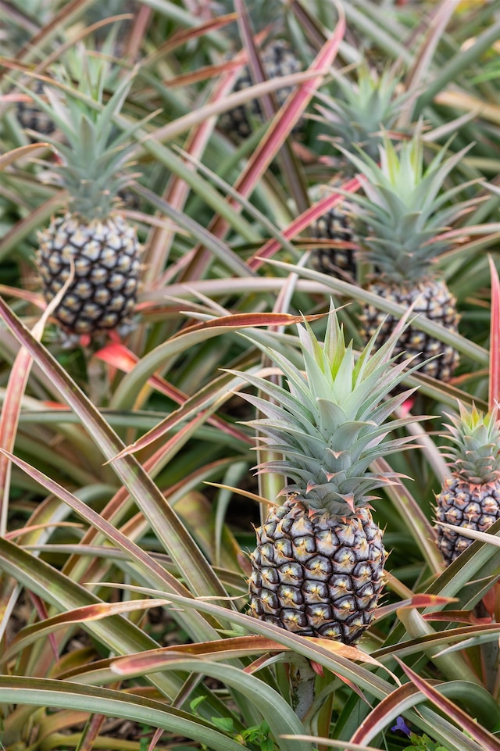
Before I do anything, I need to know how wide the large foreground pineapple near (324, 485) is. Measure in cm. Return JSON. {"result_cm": 12.0}
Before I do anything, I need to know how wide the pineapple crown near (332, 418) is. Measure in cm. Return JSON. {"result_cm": 15.3}
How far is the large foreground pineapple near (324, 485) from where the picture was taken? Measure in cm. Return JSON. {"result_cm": 105.6}
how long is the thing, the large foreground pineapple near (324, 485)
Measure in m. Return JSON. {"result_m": 0.295}
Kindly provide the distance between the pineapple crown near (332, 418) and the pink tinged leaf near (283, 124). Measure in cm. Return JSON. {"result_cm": 79.1}
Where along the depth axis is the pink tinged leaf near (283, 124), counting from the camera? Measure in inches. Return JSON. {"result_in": 67.4}
